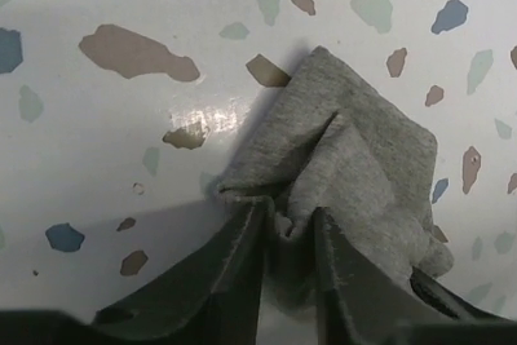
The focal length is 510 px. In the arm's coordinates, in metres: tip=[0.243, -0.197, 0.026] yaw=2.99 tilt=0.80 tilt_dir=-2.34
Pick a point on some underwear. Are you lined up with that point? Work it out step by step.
Underwear: pixel (349, 166)
Going straight down, the gripper lands at: (288, 216)
Offset right in the image: about 0.024 m
Offset up in the image: about 0.012 m
Image right, in the arm's axes = (cos(yaw), sin(yaw)) = (cos(2.99), sin(2.99)) = (-0.989, 0.151)
Image up, in the arm's axes = (-sin(yaw), cos(yaw)) = (-0.151, -0.989)
Move = offset right * image right + offset up * image up = 0.024 * (-0.989, 0.151) + 0.012 * (-0.151, -0.989) = (-0.026, -0.008) m
New position = tip + move = (0.243, -0.197) + (-0.026, -0.008) = (0.217, -0.205) m
Distance to move = sqrt((-0.026)^2 + (-0.008)^2) = 0.027 m
Lined up (within 0.02 m)? 0.027 >= 0.02, so no
